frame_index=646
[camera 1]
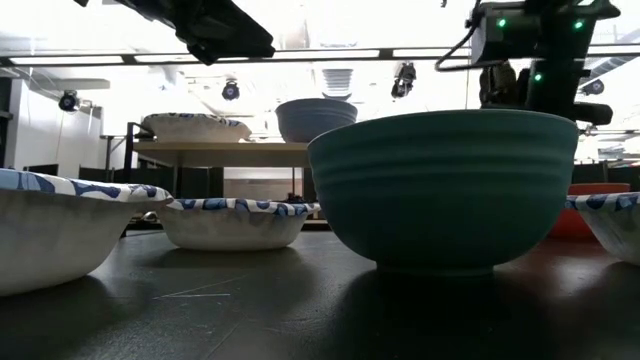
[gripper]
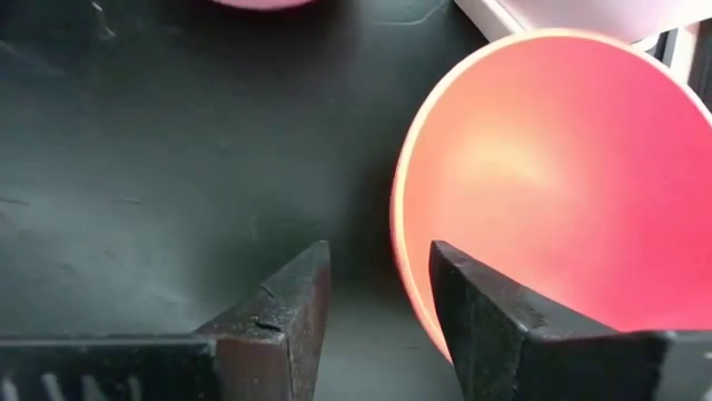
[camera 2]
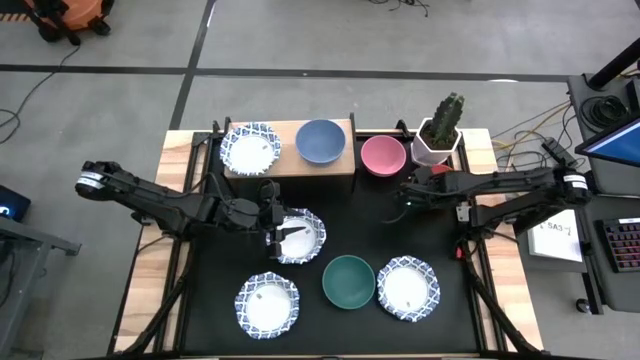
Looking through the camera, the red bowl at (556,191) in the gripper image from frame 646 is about 189 mm away.
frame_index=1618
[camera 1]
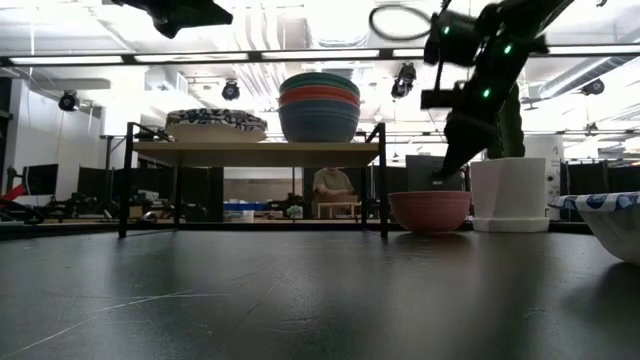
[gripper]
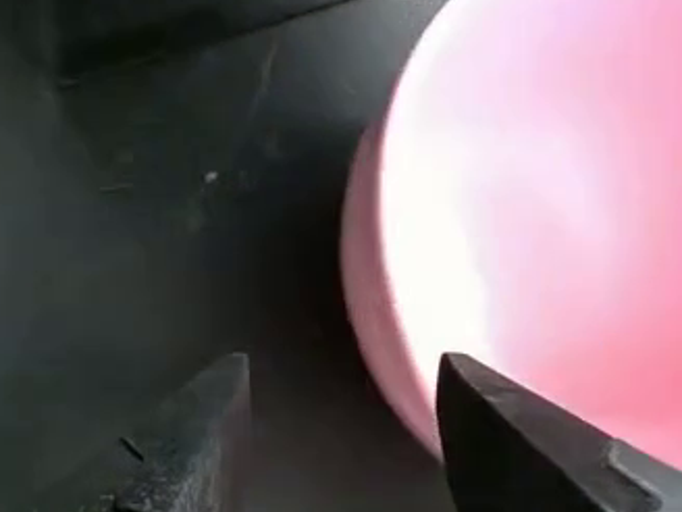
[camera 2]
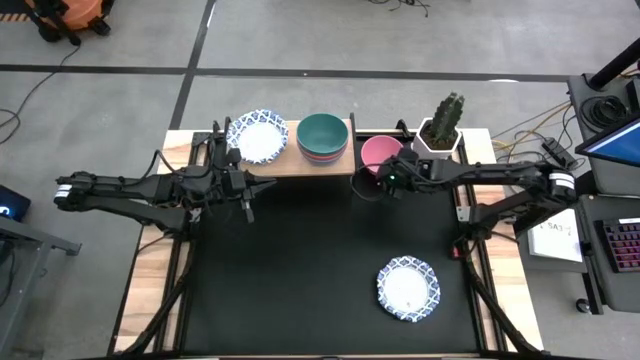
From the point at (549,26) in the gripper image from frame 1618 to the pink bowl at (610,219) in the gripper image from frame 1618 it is 66 mm.
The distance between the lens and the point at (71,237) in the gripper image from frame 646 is 175 mm.
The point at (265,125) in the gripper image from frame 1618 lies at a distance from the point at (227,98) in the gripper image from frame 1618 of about 14 mm.
